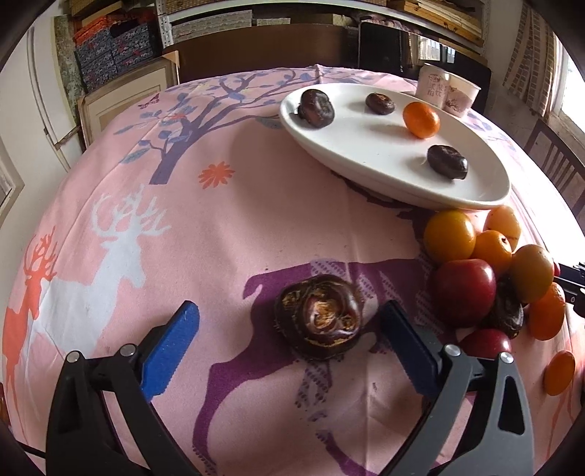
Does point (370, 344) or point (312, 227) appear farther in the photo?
point (312, 227)

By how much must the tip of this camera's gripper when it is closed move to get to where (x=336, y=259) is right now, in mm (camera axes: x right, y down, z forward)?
(28, -24, 2)

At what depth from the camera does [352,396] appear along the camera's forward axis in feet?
0.284

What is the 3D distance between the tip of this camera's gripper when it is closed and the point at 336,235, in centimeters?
5.0

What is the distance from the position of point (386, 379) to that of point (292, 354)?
0.165 feet

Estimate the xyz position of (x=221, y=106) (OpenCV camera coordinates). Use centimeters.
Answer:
(-10.1, -20.1, 28.1)

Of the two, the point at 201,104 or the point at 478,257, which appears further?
the point at 201,104

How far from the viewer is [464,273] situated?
8.6cm

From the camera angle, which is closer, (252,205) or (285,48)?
(252,205)

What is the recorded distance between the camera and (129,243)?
0.461 feet

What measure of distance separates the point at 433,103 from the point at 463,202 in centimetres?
35.4

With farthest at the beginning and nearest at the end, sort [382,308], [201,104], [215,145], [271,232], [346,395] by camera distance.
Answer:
[201,104] → [215,145] → [271,232] → [382,308] → [346,395]

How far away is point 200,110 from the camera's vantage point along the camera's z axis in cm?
28.5

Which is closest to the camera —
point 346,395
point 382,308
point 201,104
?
point 346,395

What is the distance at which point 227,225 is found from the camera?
14.9 cm

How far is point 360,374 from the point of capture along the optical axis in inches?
3.67

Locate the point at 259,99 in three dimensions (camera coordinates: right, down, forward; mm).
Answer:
(-47, -220, 300)

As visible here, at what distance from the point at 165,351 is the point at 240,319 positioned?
45 mm

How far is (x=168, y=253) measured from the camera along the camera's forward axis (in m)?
0.136

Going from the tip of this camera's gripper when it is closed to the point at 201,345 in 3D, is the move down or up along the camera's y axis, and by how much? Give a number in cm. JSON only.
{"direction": "down", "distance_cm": 2.0}

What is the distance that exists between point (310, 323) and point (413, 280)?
7.6 cm

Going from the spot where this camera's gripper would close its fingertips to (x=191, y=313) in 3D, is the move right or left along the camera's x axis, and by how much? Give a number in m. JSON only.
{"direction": "left", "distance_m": 0.049}

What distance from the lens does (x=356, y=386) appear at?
0.090 meters

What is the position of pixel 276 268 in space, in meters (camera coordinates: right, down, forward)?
(-0.008, 0.016, 0.130)

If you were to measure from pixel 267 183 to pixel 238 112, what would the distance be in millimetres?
162

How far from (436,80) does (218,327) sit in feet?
1.592

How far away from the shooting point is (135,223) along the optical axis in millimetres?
152
